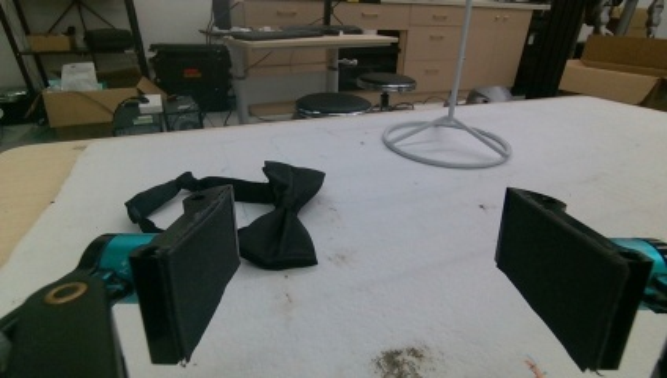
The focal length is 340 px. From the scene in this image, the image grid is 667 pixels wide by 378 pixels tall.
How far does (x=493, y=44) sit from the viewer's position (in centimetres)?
310.6

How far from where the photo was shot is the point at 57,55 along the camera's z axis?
229.4cm

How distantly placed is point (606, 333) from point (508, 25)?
3.705 m

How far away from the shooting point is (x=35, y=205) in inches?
10.98

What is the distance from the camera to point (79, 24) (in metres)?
2.386

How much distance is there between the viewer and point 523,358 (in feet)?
0.484

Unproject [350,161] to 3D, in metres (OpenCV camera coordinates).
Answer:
(0.016, -0.027, 0.332)

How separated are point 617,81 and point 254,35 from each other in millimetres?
1751

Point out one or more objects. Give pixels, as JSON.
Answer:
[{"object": "bow tie", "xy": [280, 233]}]

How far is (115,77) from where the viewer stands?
7.278ft

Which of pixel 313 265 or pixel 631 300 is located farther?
pixel 313 265

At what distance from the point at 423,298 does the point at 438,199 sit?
111 mm

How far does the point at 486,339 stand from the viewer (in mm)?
156

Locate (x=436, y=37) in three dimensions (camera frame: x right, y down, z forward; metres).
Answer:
(0.868, -1.285, 2.872)

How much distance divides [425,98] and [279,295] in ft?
10.418

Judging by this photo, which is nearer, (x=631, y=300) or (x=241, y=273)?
(x=631, y=300)

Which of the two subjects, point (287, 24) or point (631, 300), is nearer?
point (631, 300)

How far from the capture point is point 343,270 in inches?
7.65
